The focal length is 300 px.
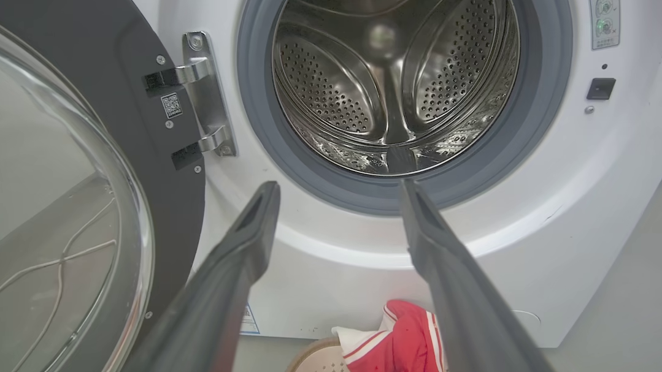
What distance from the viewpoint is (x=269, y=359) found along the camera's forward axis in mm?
586

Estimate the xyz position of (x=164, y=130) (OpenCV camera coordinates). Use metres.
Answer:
(-0.156, -0.053, 0.287)

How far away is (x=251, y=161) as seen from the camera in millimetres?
389

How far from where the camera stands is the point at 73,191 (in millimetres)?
224

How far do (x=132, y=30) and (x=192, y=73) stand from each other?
0.218 ft

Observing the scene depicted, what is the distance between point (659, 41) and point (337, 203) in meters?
0.37

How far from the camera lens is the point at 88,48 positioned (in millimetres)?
220

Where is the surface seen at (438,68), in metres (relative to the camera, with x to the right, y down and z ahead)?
(0.244, -0.267, 0.663)

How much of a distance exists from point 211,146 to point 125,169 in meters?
0.16

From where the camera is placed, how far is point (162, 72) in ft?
0.91

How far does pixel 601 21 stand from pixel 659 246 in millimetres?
792

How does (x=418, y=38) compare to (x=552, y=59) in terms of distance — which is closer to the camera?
(x=552, y=59)

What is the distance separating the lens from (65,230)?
248mm

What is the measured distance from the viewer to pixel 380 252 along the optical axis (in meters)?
0.45

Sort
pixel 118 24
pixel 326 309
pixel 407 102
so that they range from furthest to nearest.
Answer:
pixel 407 102 > pixel 326 309 > pixel 118 24

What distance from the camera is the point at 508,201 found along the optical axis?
37.4cm

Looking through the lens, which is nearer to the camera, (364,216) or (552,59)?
(552,59)

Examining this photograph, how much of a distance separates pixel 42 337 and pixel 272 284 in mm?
282

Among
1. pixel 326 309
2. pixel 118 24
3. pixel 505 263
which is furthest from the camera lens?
pixel 326 309

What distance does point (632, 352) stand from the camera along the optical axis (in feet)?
1.69

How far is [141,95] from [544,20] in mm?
368

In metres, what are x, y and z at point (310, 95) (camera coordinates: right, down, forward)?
(-0.052, -0.222, 0.737)

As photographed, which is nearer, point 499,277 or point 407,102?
point 499,277
